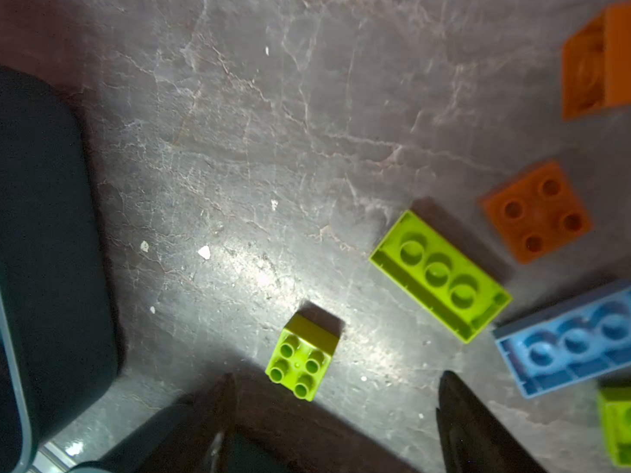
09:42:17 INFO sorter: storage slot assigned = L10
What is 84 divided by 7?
It is 12
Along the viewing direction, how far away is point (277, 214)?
176 mm.
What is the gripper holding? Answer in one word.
Nothing
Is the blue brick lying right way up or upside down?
The blue brick is upside down, with its hollow underside showing.
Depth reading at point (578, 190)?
128 mm.
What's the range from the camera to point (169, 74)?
182 mm.
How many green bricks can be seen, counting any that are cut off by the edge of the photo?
Three green bricks
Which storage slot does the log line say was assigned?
The log line says slot L10 was assigned.
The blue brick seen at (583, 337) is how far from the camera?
130 mm.
